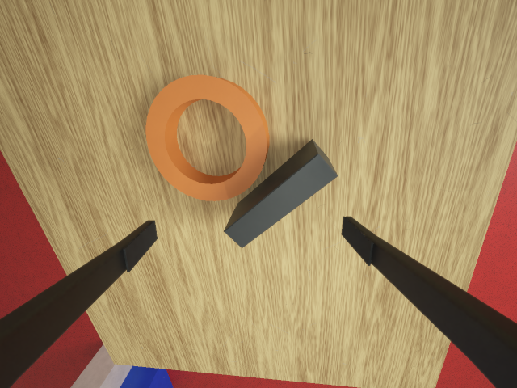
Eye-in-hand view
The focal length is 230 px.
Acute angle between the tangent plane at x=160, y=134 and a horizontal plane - 2°
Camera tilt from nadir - 25°
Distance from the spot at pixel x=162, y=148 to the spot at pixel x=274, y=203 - 11.7 centimeters
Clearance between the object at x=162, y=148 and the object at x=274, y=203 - 0.8 centimeters
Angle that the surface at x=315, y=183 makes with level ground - 0°
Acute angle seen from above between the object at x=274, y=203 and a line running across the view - 44°
